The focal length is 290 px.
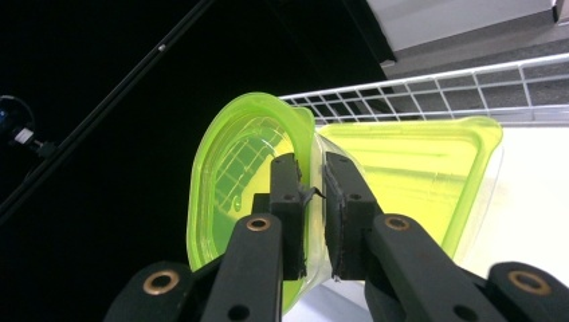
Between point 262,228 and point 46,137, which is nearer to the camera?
point 262,228

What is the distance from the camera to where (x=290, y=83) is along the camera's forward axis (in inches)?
55.60

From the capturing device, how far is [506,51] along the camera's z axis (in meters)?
1.323

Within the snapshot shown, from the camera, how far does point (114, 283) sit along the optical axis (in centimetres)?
106.7

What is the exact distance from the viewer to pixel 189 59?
1145 mm

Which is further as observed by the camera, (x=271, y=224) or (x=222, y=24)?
(x=222, y=24)

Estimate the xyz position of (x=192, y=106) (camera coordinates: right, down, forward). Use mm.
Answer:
(-368, -217, 1174)

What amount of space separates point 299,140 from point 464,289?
0.092 meters

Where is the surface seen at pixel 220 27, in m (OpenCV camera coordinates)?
(-0.260, -0.548, 1.197)

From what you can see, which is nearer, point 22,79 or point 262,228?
point 262,228

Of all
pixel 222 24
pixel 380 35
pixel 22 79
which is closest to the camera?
pixel 22 79

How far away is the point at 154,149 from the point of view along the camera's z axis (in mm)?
1112

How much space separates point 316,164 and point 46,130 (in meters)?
1.132

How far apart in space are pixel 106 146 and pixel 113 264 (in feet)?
1.419

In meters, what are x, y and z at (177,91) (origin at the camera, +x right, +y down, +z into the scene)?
(-0.413, -0.268, 1.134)

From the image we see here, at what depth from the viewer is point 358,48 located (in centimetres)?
138.5

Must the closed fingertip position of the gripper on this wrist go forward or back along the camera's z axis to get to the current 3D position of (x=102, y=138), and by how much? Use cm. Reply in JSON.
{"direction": "forward", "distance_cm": 89.7}

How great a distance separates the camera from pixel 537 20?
4.330ft

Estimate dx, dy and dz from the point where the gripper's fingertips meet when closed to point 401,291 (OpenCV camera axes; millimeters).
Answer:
(14, 19, -55)

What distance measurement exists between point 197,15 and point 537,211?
3.943ft

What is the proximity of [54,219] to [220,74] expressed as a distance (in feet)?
2.592

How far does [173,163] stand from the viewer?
1.156m

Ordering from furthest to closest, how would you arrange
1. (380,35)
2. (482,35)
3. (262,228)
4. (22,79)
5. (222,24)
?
1. (380,35)
2. (482,35)
3. (222,24)
4. (22,79)
5. (262,228)

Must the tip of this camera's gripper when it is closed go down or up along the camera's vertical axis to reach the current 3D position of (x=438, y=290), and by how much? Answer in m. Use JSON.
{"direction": "down", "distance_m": 0.017}

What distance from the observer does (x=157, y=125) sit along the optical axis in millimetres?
1109

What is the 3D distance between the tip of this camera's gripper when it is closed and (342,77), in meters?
1.512

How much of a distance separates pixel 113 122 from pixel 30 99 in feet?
0.764
